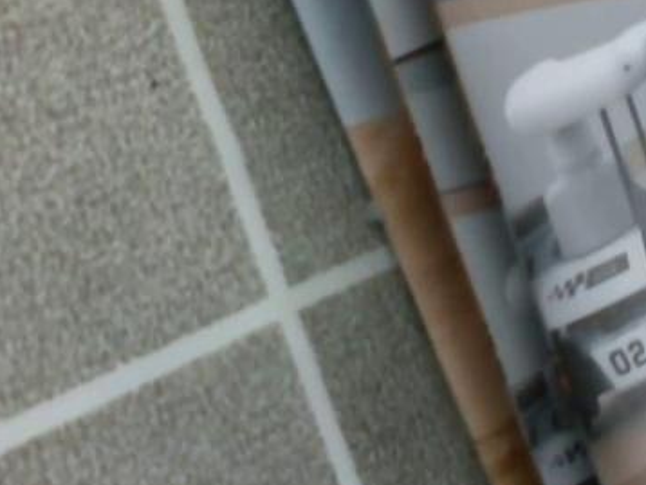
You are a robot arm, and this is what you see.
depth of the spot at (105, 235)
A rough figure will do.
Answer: About 4 inches.
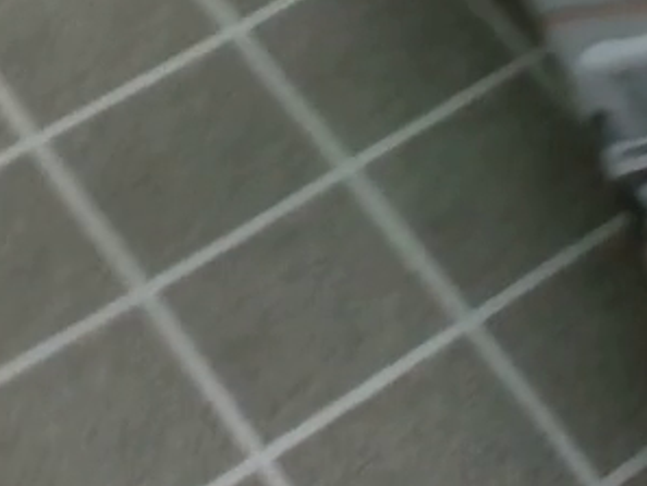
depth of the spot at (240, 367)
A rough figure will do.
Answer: About 11 inches.
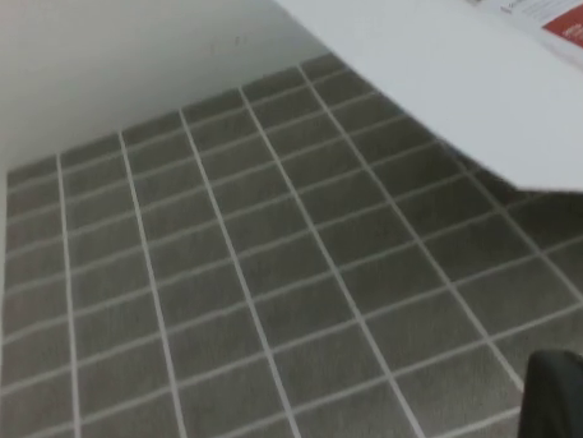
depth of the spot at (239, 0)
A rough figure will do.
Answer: About 21 inches.
